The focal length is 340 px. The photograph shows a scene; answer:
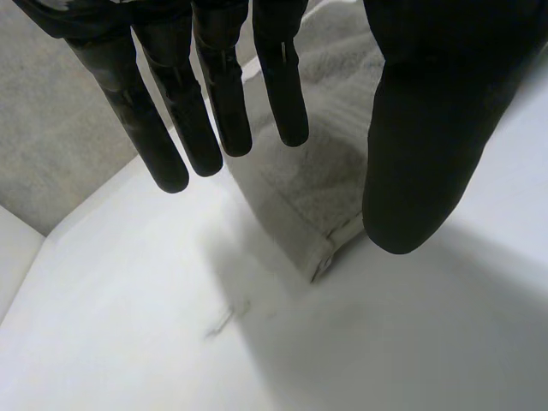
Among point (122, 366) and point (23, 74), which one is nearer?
point (122, 366)

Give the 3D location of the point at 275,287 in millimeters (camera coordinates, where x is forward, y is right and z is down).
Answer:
(161, 0, 38)

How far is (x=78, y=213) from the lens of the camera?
1.929 feet

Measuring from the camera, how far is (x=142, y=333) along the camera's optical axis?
200mm

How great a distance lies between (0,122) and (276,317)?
64.3 centimetres

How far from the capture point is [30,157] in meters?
0.59

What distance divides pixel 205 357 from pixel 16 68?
62.1 centimetres

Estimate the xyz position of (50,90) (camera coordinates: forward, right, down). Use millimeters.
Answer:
(568, -382, -202)

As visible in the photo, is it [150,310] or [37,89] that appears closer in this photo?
[150,310]

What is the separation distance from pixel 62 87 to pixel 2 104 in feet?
0.31

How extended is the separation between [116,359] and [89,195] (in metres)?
0.53

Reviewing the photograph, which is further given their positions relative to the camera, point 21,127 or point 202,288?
point 21,127

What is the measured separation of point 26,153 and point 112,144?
0.461 ft

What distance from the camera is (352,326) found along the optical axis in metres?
0.12

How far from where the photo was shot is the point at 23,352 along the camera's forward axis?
291 millimetres

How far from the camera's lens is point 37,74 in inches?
21.81

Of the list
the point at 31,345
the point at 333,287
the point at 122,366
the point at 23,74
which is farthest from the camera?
the point at 23,74

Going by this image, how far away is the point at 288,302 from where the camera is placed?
0.490 feet

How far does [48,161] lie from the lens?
0.60 metres

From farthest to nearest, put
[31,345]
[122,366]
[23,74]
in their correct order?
[23,74] > [31,345] > [122,366]

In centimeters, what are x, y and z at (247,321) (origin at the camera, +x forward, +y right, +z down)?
(15.6, -1.3, 5.3)

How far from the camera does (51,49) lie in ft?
1.80
